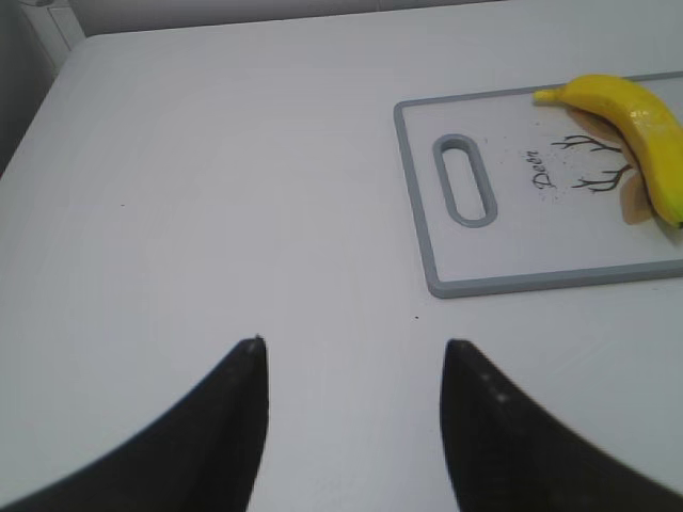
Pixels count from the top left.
- If this photo were flipped horizontally, which side would the banana be on, left or right?
A. left B. right
- A
- Pulling the banana to centre it in the picture: is the leading edge its right or left side?
A. left B. right
- A
